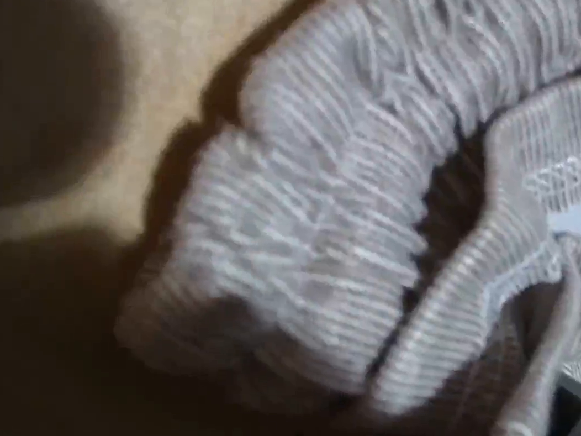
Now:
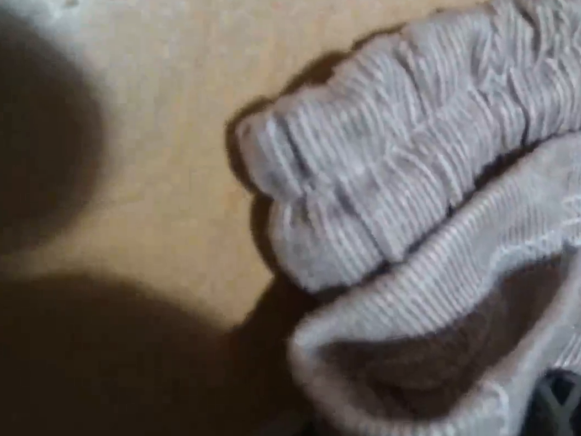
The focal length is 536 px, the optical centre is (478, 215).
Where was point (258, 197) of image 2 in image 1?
moved
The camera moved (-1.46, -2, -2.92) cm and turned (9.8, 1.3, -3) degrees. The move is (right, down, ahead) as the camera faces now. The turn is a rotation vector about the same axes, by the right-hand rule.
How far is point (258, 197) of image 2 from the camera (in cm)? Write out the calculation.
Match in image 1: it moved, so can't triangulate
Estimated depth ~ 8.5 cm
